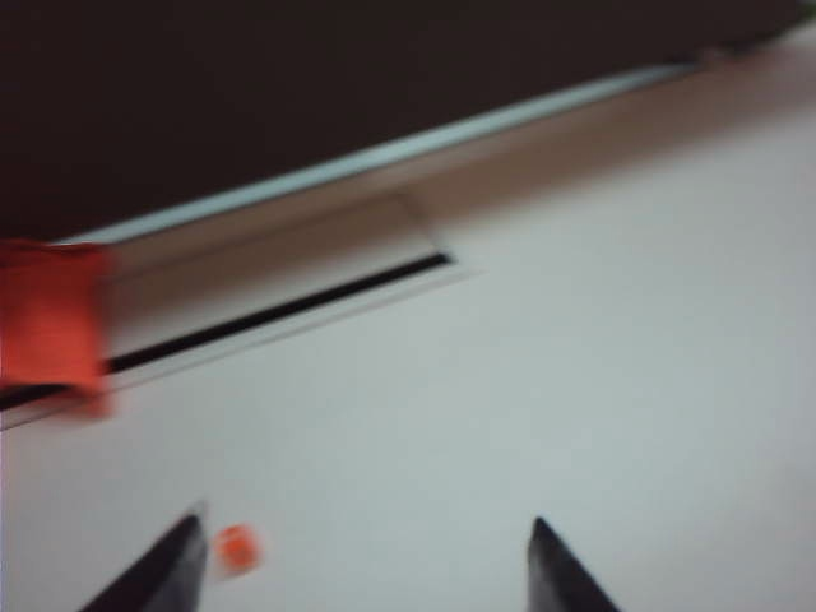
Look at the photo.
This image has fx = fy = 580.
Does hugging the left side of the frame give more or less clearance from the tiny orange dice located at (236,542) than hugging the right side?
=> less
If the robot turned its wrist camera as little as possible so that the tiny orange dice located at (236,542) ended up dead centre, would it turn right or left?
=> left
